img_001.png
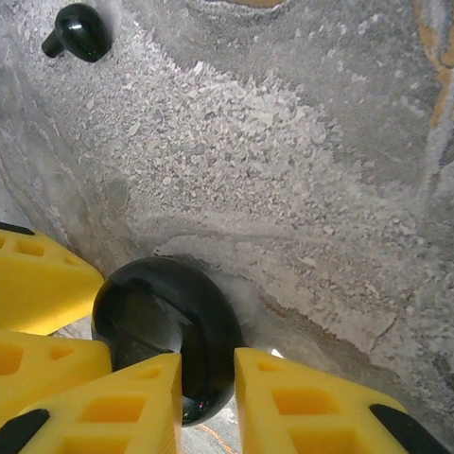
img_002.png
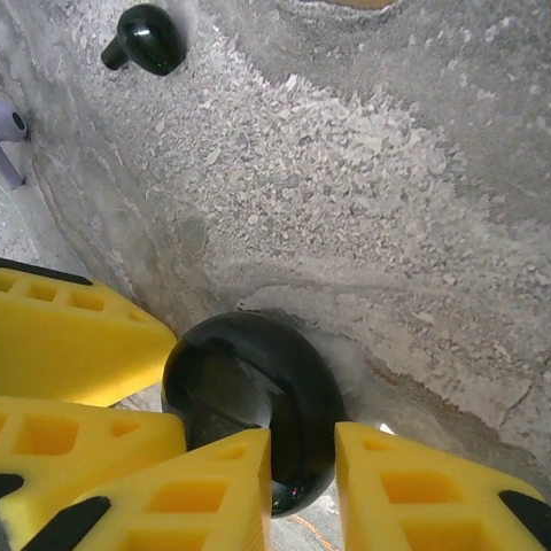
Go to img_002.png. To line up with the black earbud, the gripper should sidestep left.
